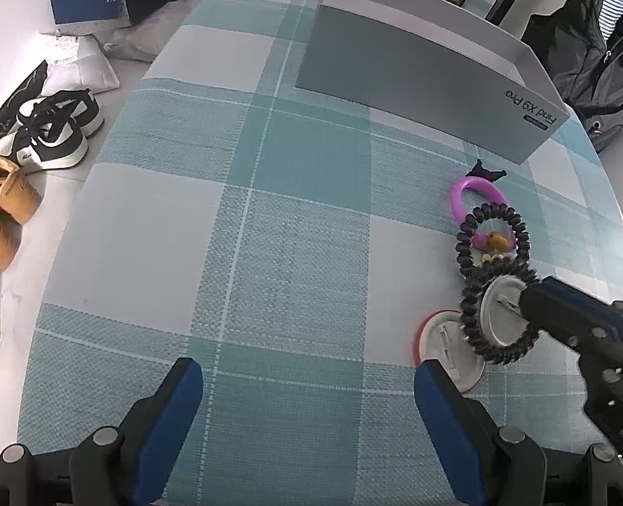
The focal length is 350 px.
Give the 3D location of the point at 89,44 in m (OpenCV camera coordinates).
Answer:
(-0.568, -0.556, 0.651)

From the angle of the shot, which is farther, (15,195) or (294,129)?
(15,195)

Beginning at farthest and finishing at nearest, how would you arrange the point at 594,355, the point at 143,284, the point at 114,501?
the point at 143,284 > the point at 594,355 > the point at 114,501

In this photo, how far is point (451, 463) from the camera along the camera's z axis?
7.4 cm

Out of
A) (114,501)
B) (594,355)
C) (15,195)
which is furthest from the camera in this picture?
(15,195)

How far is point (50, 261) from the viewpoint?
519 millimetres

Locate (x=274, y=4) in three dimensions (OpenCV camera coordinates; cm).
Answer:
(-3.2, -22.6, 25.7)

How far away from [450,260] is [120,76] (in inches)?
36.75

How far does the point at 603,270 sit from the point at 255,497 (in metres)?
0.298

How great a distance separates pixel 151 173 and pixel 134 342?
8.3 cm

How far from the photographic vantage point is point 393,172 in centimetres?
19.4

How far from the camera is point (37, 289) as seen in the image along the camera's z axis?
492mm

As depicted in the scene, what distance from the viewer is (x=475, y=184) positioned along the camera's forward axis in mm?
197

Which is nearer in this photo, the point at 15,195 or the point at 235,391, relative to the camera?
the point at 235,391

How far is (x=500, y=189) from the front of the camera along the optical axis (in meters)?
0.215

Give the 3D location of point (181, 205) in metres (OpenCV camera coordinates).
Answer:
(-0.060, -0.023, 0.154)

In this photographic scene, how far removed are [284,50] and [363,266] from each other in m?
0.171

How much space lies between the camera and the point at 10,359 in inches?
16.77

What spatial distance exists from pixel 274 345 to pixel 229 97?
14.5 centimetres

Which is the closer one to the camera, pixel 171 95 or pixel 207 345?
pixel 207 345

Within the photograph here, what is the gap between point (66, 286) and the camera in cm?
12.4

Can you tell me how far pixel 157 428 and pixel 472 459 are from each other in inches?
3.02

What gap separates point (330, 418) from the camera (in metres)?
0.130
